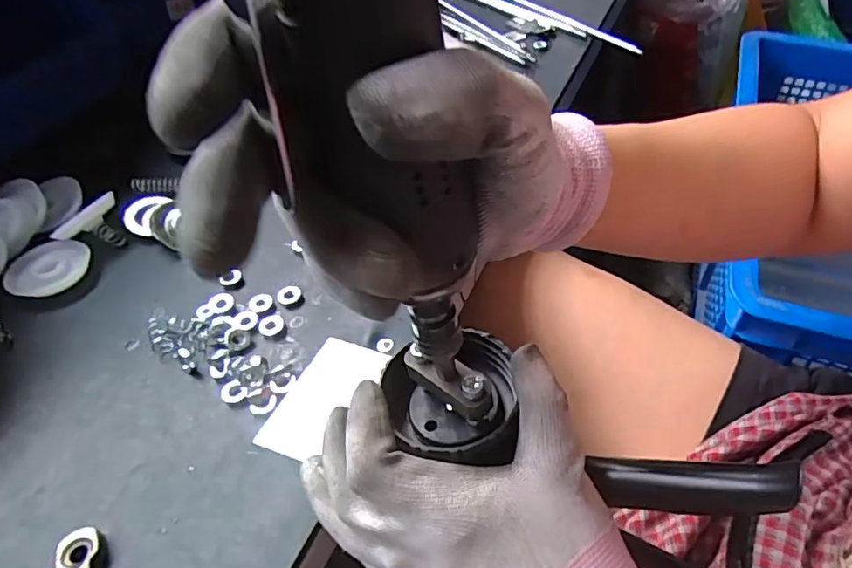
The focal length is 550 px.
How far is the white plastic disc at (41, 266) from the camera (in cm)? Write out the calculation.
Opposite edges: (4, 289), (89, 247)
True span ≈ 6.5 cm
Span in pixels = √((89 − 4)² + (289 − 247)²) = 95 px
Depth = focal length × true span / span in pixels = 550 × 6.5 / 95 = 37.6 cm
